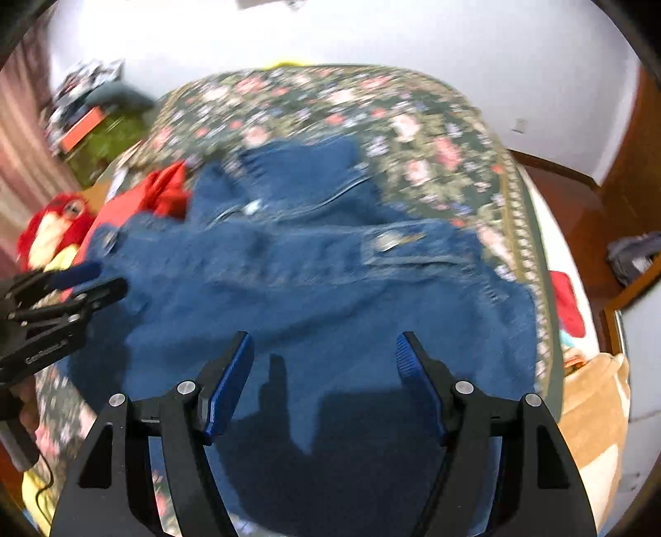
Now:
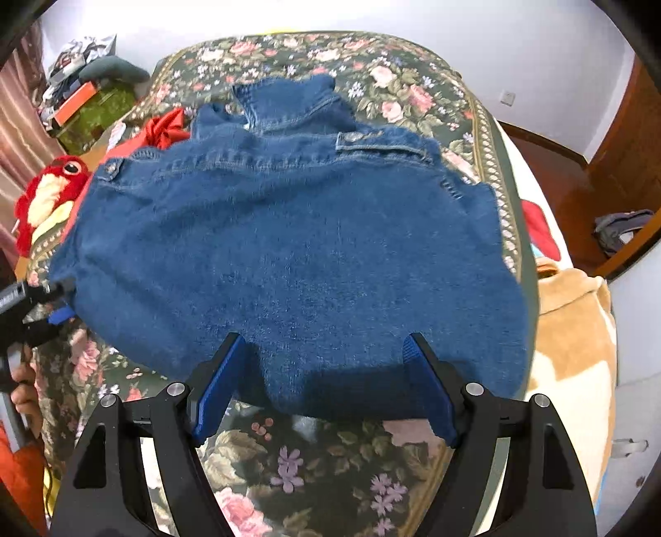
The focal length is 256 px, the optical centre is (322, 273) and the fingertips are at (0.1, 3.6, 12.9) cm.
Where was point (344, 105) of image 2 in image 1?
[369, 184]
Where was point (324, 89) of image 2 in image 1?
[347, 166]
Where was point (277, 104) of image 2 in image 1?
[292, 183]
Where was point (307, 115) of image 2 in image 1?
[328, 202]
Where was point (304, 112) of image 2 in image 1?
[324, 197]
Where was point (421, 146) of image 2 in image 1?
[463, 251]
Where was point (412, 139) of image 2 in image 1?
[454, 241]
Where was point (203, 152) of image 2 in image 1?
[205, 254]
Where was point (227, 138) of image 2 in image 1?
[232, 239]
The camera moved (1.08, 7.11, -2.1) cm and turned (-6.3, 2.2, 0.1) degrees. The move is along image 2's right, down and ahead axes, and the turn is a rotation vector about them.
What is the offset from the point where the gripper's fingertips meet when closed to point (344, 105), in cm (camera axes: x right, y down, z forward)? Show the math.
Match in image 1: (369, 184)
Lens distortion: too large to triangulate
Estimated depth ≈ 20.0 cm
Right of the camera ≈ 2.0 cm
Down from the camera ≈ -15.6 cm
Offset = (right, down, depth) - fingertips = (2.0, -15.6, 20.0) - (0.1, 3.6, 12.9) = (1.9, -19.2, 7.1) cm
Would closing now pinch that exact spot? no
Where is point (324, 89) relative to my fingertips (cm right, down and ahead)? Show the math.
Match in image 1: (347, 166)
Lens distortion: too large to triangulate
Estimated depth ≈ 20.3 cm
Right of the camera ≈ 0.1 cm
Down from the camera ≈ -18.0 cm
Offset = (right, down, depth) - fingertips = (0.1, -18.0, 20.3) - (0.1, 3.6, 12.9) = (0.0, -21.6, 7.4) cm
Would closing now pinch that exact spot? no
